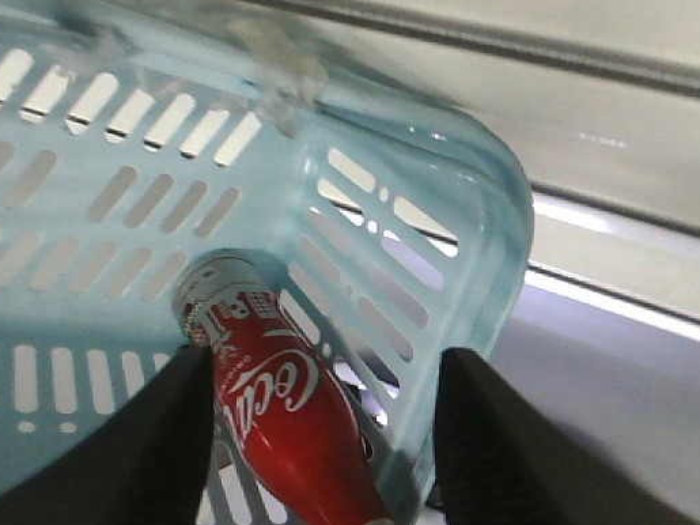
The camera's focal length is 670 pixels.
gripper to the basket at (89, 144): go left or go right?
The basket at (89, 144)? left.
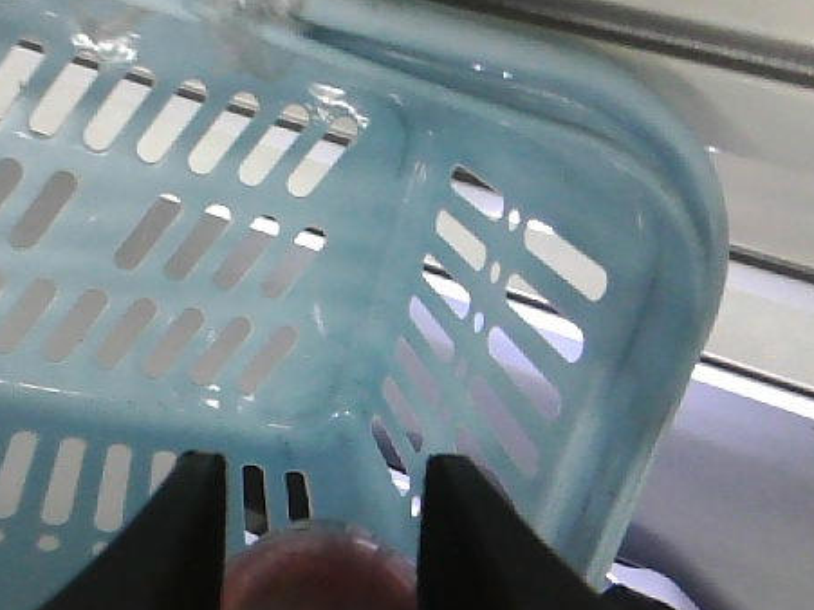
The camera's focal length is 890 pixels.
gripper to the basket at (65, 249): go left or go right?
The basket at (65, 249)? left.
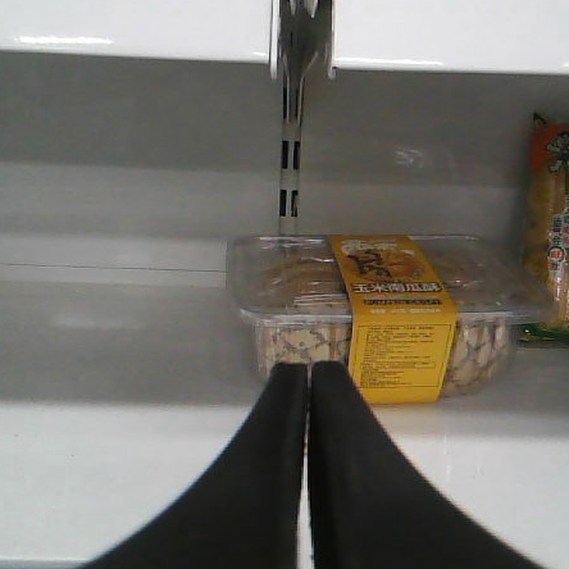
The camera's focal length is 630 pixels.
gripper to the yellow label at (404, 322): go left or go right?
The yellow label at (404, 322)? right.
